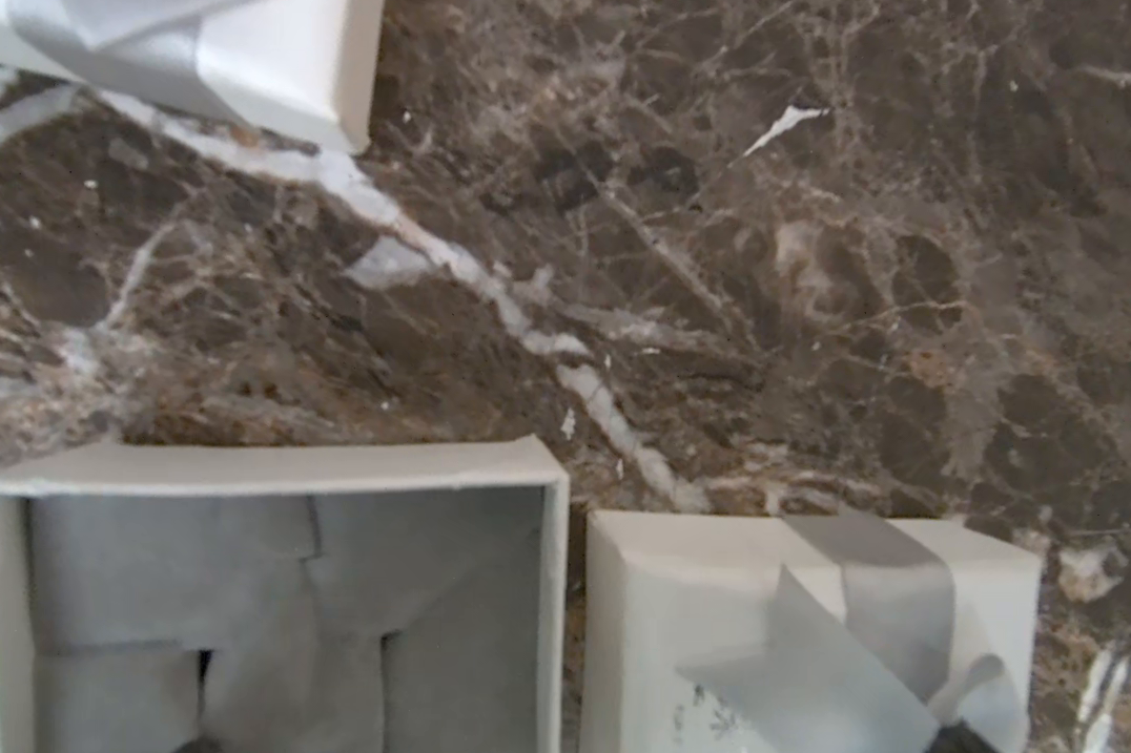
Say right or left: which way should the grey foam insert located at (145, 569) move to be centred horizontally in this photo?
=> Right
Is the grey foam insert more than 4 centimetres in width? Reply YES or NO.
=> NO
